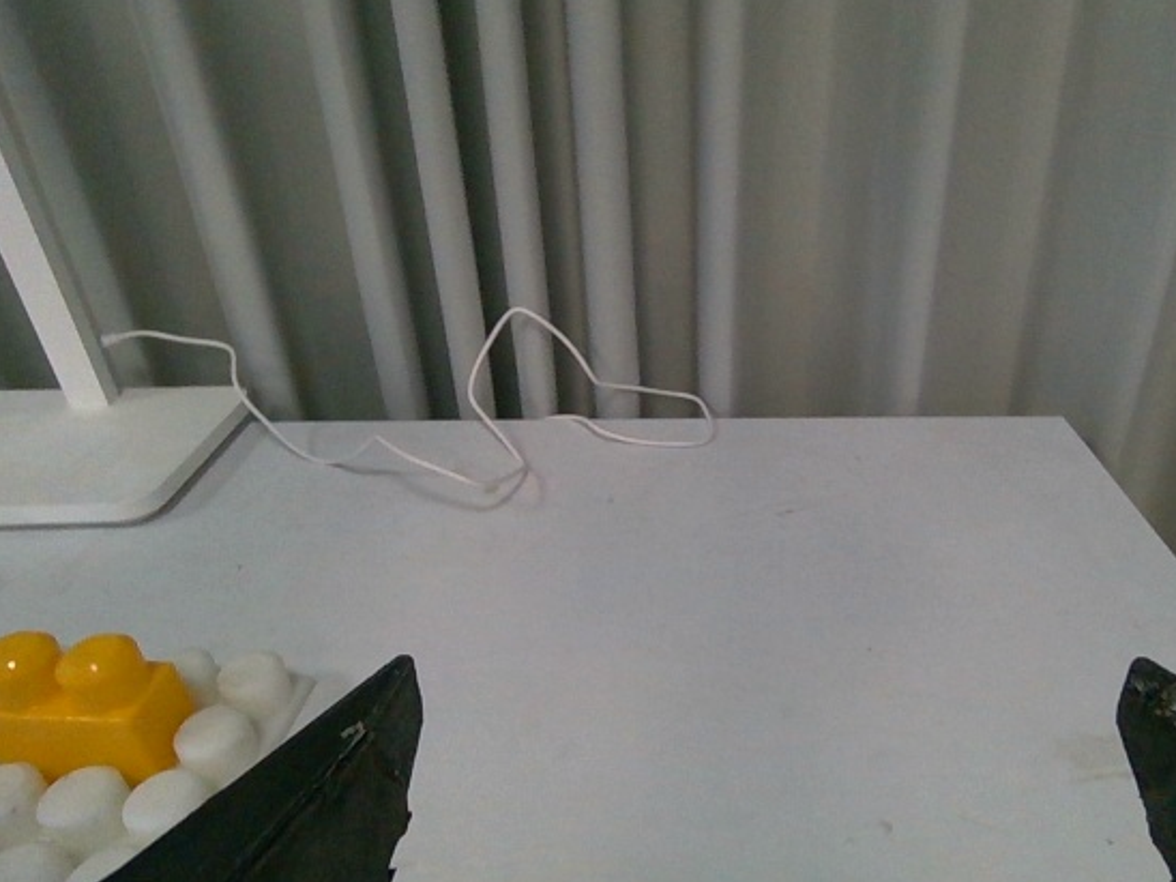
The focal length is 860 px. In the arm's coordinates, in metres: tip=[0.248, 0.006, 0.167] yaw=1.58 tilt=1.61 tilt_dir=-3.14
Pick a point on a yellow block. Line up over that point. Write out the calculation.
Yellow block: at (78, 707)
Where the gripper would land: below the image
Error right in the image ≈ -0.224 m
Error up in the image ≈ 0.149 m
Image right, in the arm's axes = (cos(yaw), sin(yaw)) = (cos(1.58), sin(1.58)) = (-0.009, 1.000)
Image up, in the arm's axes = (-sin(yaw), cos(yaw)) = (-1.000, -0.009)
Move = error right × image right + error up × image up = -0.224 × (-0.009, 1.000) + 0.149 × (-1.000, -0.009) = (-0.147, -0.225) m
New position = tip + move = (0.248, 0.006) + (-0.147, -0.225) = (0.101, -0.219) m
Length of the move = √((-0.147)² + (-0.225)²) = 0.269 m
Already lined up (within 0.02 m)? 0.269 ≥ 0.02, so no
